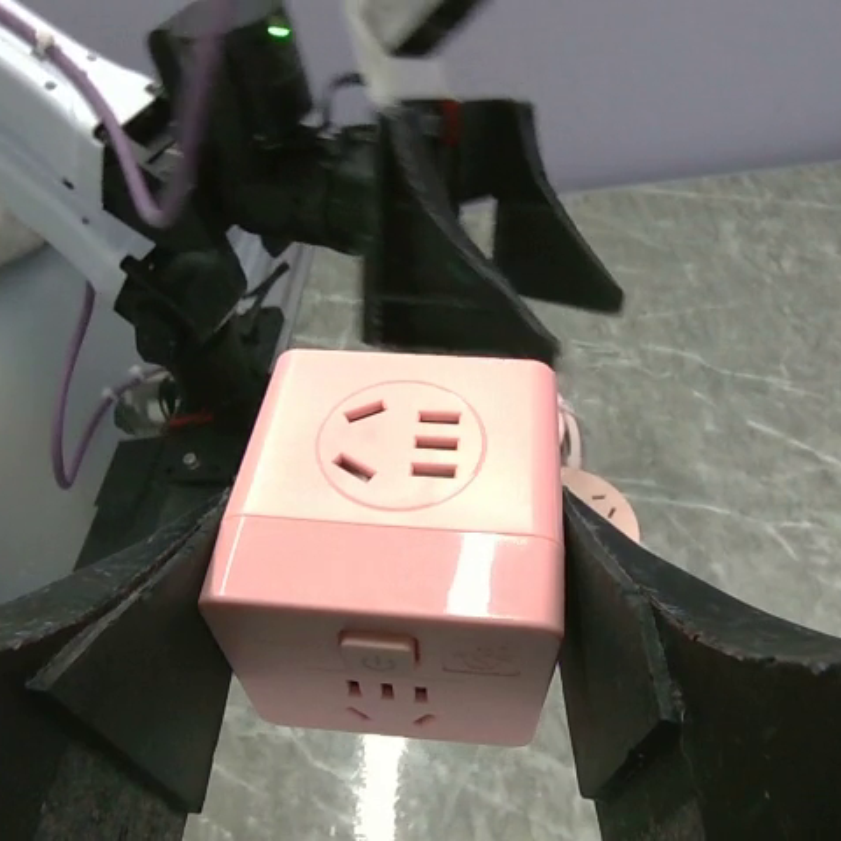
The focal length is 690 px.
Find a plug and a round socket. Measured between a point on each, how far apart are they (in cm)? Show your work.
Plug: at (382, 594), depth ≈ 10.6 cm
Round socket: at (402, 445), depth ≈ 12.5 cm
Gap in the image plane ≈ 2.2 cm
Depth gap = 12.5 − 10.6 = 1.9 cm
Straight-line distance = √(gap in the image plane² + depth gap²) = √(2.2² + 1.9²) = 2.9 cm
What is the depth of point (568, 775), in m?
0.359
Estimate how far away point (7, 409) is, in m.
0.640
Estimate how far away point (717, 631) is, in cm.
7.3
